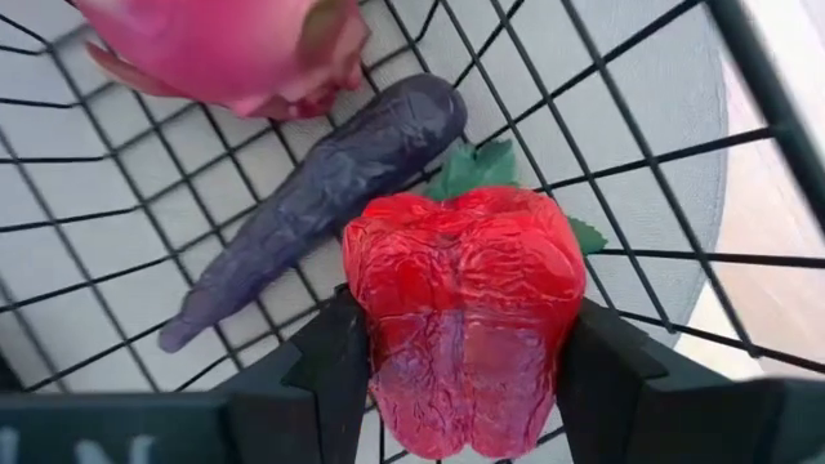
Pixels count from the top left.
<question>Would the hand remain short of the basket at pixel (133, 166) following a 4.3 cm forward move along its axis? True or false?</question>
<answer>true</answer>
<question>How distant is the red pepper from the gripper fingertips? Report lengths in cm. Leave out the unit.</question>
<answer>2.9</answer>
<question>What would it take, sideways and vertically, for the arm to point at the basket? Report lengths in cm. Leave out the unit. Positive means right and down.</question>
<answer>[-14.5, -1.5]</answer>
